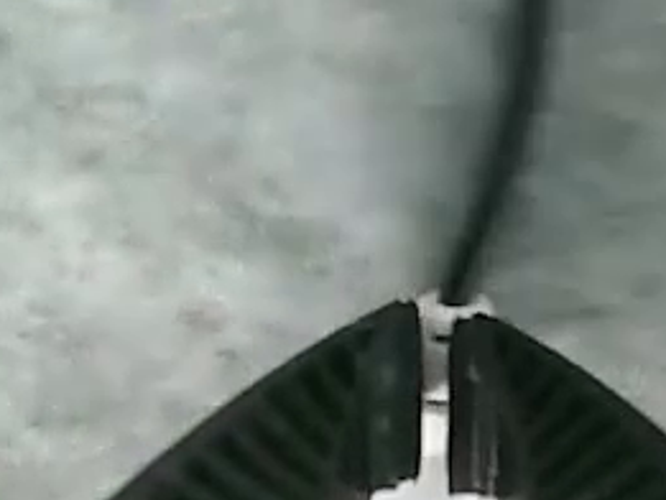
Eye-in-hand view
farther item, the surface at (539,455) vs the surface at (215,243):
The surface at (215,243)
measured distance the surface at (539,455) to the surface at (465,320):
2.2 centimetres
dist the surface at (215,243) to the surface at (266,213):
0.7 centimetres
